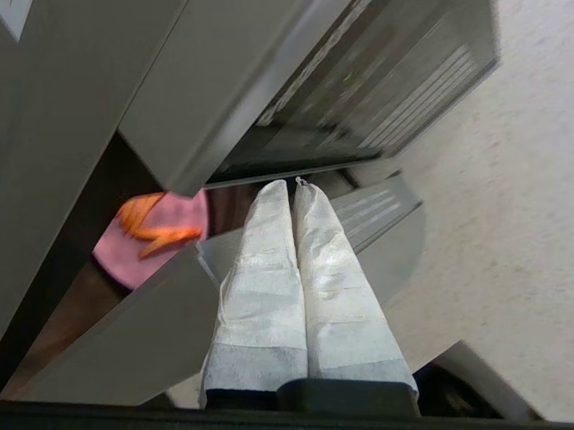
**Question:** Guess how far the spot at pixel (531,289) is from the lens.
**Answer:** 33.3 centimeters.

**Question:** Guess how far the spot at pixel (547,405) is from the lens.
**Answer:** 34.1 centimeters.

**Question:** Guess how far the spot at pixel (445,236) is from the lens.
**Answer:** 35.5 centimeters.

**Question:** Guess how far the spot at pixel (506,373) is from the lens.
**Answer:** 35.1 centimeters.

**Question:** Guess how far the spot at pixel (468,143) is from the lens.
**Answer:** 33.4 centimeters.

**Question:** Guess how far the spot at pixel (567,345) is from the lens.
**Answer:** 32.8 centimeters.

